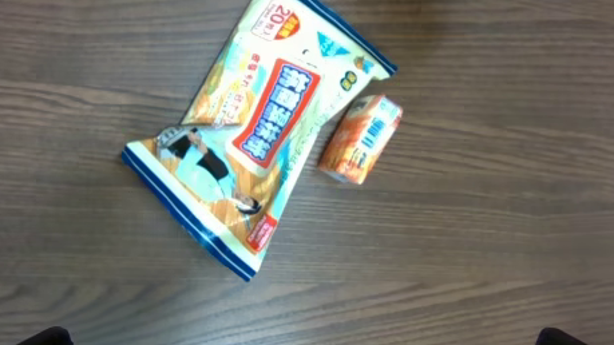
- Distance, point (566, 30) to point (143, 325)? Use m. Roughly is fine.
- About 0.51 m, straight-line.
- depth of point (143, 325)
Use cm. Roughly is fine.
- It's 36 cm away.
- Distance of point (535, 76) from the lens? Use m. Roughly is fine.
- Its depth is about 0.46 m.
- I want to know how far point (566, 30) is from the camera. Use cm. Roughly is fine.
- Its depth is about 47 cm.
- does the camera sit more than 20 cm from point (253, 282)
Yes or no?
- Yes.
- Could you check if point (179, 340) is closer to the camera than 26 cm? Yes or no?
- No.
